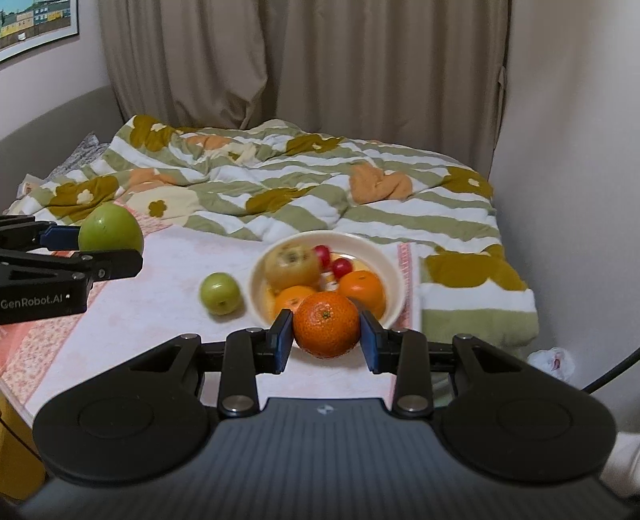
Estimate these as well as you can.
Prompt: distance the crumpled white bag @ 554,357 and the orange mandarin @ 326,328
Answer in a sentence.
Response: I get 74.3 centimetres.

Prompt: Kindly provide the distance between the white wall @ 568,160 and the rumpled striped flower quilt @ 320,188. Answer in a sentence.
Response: It's about 75.0 centimetres.

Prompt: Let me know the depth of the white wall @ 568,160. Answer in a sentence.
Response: It's roughly 59.8 centimetres from the lens.

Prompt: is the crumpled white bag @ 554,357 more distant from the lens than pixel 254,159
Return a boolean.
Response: False

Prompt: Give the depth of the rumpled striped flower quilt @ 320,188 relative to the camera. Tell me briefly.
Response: Roughly 87.6 centimetres from the viewpoint.

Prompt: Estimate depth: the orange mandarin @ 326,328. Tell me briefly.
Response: Around 12.4 centimetres.

